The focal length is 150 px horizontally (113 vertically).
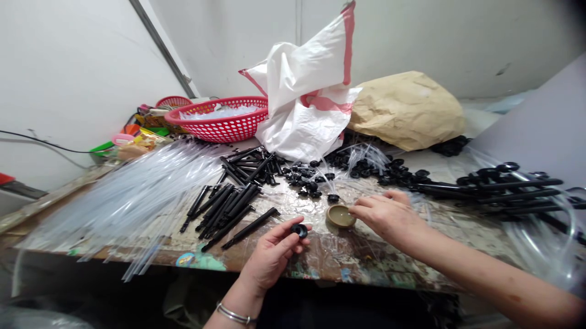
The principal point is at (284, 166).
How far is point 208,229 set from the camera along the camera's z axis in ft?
1.02

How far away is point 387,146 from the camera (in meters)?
0.49

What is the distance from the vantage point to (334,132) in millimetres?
446

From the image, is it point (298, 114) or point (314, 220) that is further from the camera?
point (298, 114)

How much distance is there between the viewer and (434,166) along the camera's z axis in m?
0.45

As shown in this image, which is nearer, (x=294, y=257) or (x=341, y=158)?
(x=294, y=257)

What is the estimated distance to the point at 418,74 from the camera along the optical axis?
542 mm

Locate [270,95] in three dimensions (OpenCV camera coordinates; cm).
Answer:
(-4.9, -32.2, 49.5)

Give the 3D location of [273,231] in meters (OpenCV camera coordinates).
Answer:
(-0.019, 0.152, 0.255)

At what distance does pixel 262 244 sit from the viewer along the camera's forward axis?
24.0cm

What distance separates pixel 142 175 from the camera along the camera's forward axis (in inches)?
16.55

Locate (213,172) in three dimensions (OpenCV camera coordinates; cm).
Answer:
(-23.4, 2.5, 48.1)

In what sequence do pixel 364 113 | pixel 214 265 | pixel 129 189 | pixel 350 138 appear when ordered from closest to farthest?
pixel 214 265, pixel 129 189, pixel 364 113, pixel 350 138

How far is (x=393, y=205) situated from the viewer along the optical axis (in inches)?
8.88

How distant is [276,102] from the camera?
48.4cm

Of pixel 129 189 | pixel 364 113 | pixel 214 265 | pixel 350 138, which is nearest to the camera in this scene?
pixel 214 265

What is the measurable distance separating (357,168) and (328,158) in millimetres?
102

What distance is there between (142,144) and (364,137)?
32.04 inches

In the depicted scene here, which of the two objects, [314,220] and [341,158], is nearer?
[314,220]

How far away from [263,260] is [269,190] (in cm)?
20.8

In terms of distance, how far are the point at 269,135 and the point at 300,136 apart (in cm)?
13.5

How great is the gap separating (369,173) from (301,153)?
0.696ft

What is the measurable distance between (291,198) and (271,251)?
0.555ft
